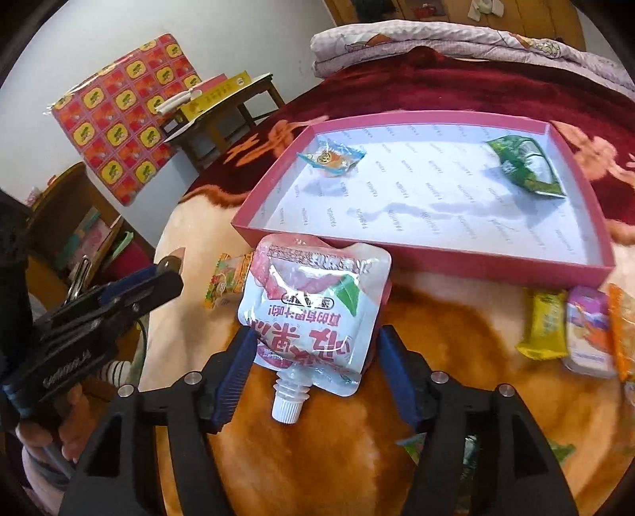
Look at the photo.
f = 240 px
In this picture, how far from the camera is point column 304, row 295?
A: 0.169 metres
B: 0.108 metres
B
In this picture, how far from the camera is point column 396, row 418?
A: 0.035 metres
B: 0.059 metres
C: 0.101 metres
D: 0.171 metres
C
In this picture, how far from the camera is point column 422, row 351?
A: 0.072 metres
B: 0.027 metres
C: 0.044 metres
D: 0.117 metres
D
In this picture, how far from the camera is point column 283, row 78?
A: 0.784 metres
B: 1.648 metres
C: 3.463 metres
B
